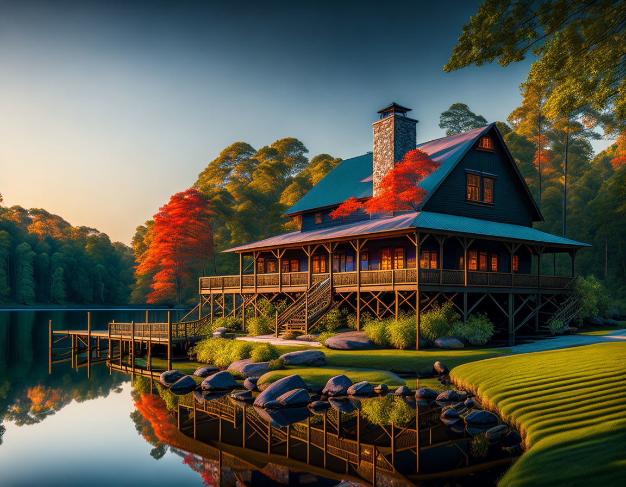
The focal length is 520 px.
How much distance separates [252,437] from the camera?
14992mm

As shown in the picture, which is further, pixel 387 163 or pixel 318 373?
pixel 387 163

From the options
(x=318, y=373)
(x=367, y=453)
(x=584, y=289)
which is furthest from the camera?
(x=584, y=289)

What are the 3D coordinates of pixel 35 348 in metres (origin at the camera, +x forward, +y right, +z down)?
(39.66, -21.16, 8.02)

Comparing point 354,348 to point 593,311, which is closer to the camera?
point 354,348

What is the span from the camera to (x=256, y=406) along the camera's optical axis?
18469mm

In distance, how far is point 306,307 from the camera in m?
29.6

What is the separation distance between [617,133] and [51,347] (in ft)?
226

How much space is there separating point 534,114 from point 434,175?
1661 inches

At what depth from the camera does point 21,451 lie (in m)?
16.0

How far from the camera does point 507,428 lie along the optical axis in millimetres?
13805

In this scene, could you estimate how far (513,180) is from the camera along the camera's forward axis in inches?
1425

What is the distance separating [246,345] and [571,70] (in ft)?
60.2

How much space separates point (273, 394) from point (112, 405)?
26.5 ft

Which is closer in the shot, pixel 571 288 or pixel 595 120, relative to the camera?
pixel 571 288

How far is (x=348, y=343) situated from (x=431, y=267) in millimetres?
9086

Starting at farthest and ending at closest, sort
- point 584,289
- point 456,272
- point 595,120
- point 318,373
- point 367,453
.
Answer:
point 595,120 → point 584,289 → point 456,272 → point 318,373 → point 367,453

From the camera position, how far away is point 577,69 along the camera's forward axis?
1656cm

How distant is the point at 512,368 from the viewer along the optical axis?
58.7 feet

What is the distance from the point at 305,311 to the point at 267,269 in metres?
13.5

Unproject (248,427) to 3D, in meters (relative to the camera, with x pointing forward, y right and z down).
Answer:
(15.97, -1.98, 5.65)

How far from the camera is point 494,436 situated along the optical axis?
13344mm

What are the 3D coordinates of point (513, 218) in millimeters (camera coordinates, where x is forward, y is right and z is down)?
(35906, 13865, -1707)
